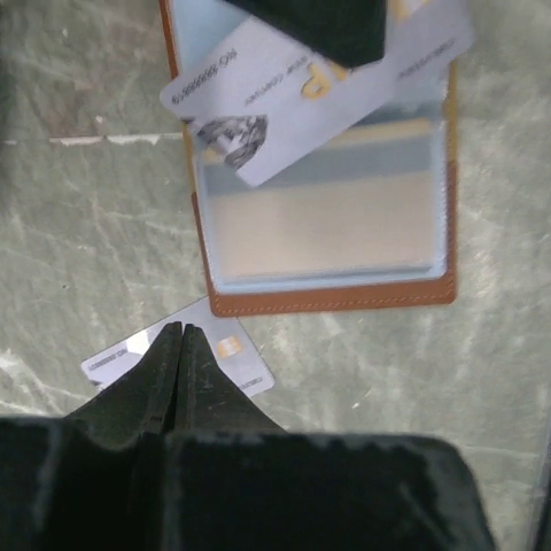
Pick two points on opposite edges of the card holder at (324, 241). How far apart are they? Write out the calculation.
Real size ≈ 10.4 cm
Edge pixels: (193, 200), (455, 184)
Size in pixels = √((455 − 193)² + (200 − 184)²) = 262 px
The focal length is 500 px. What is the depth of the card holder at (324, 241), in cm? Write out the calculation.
Distance = focal length × real size ÷ size in pixels = 500 × 10.4 ÷ 262 = 19.8 cm
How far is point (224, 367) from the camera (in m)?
0.239
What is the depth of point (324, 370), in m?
0.229
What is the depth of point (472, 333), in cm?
21.1
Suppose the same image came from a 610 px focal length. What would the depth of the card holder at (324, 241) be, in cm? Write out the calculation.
Distance = focal length × real size ÷ size in pixels = 610 × 10.4 ÷ 262 = 24.2 cm
